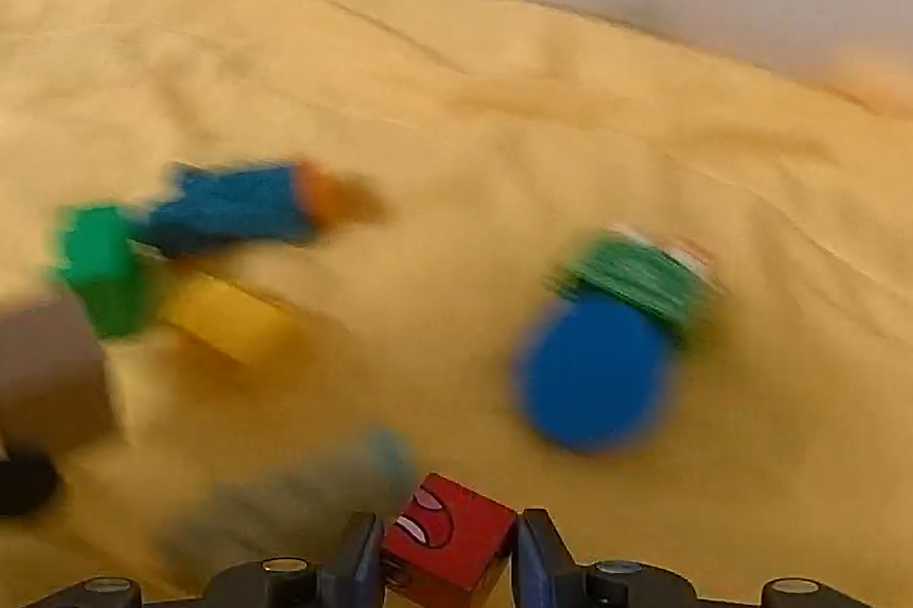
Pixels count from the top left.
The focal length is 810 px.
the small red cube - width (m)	0.020
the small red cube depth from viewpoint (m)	0.138
